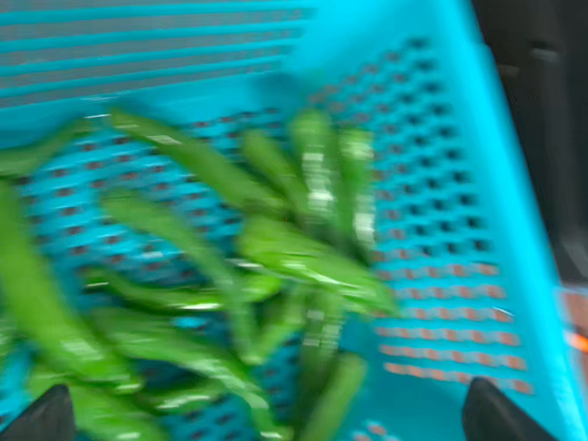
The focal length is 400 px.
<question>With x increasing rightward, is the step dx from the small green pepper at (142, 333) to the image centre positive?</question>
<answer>yes</answer>
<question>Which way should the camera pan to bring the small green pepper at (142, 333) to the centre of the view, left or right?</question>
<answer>left</answer>
